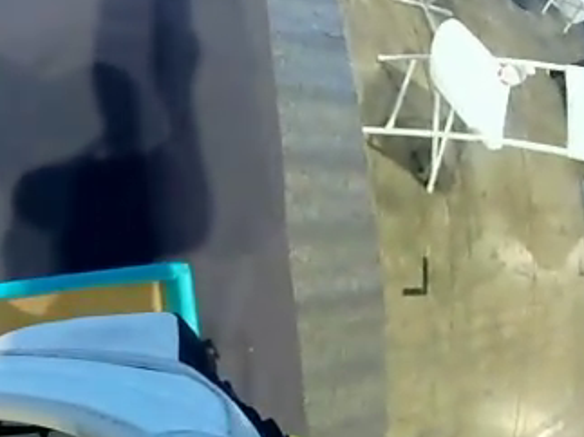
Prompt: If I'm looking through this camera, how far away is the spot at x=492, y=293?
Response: 1585 mm

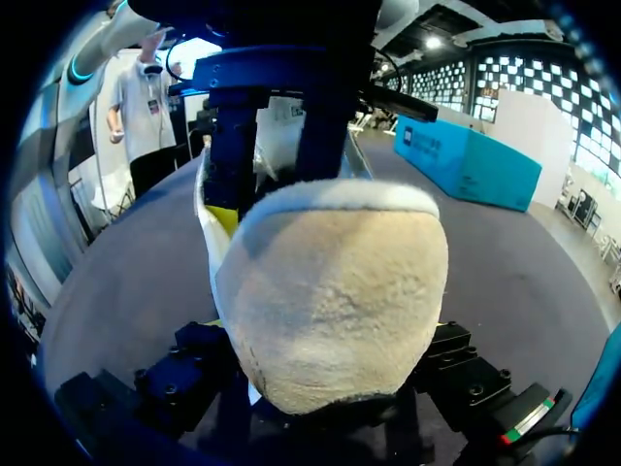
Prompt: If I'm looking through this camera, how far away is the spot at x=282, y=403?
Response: 52 mm

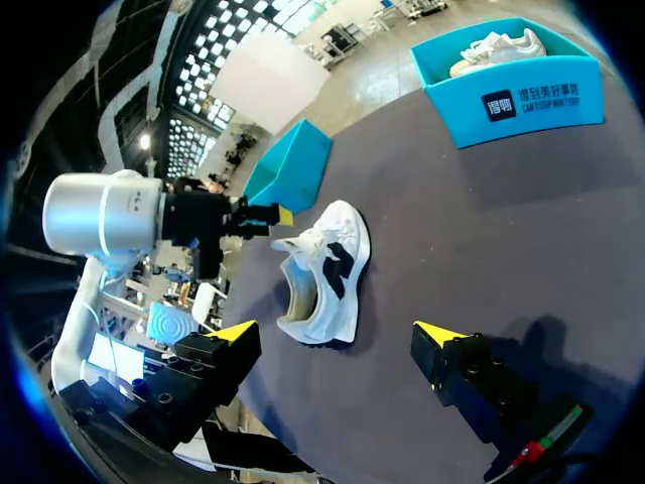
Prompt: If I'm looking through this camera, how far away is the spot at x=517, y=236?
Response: 206 mm

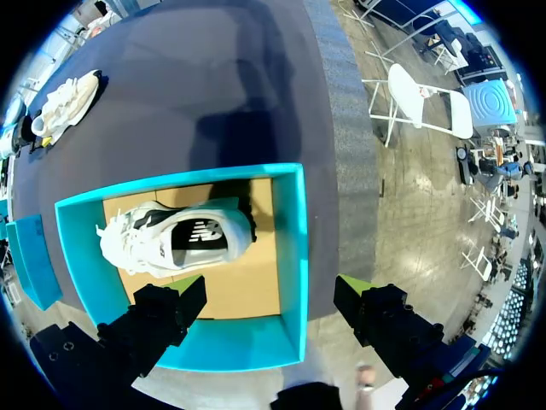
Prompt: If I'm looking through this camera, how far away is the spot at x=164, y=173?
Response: 274 mm

